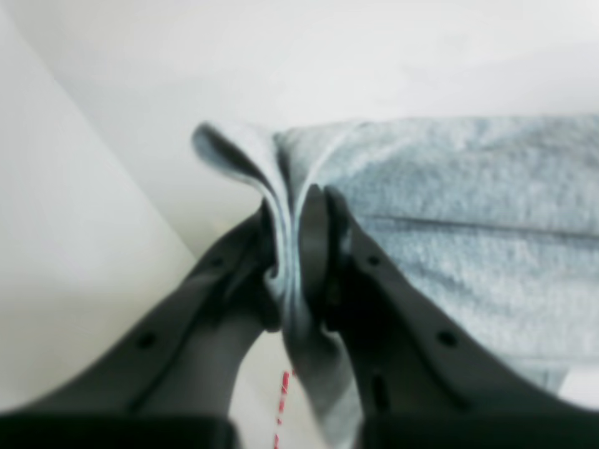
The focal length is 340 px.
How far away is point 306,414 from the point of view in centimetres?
47.8

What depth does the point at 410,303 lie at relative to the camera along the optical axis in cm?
7.1

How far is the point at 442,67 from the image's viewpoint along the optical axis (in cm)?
41.3

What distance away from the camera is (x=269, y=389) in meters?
0.525

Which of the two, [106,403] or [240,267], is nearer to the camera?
[106,403]

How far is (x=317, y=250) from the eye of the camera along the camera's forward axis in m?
0.096

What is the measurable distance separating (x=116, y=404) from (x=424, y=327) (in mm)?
53

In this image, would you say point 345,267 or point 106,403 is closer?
point 106,403

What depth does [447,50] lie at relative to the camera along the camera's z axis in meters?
0.404

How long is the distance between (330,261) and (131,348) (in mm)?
55

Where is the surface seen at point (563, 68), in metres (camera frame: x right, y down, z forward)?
(0.303, -0.179, 0.385)

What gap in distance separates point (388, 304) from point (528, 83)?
1.483 feet

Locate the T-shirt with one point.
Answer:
(487,217)

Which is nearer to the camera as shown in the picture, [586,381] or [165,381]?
[165,381]

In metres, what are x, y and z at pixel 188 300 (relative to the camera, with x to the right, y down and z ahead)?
(-0.024, 0.016, 0.072)

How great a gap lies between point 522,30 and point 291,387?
0.553 metres

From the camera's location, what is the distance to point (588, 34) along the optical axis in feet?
1.198

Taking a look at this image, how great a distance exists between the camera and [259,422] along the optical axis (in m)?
0.492
